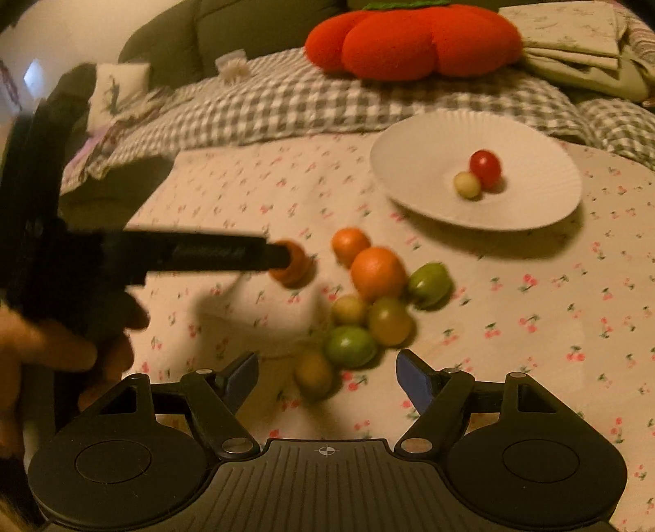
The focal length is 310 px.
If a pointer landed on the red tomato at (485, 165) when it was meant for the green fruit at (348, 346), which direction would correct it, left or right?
left
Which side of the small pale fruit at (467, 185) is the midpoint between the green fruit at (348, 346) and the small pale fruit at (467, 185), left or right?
left
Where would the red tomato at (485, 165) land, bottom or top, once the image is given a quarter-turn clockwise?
bottom
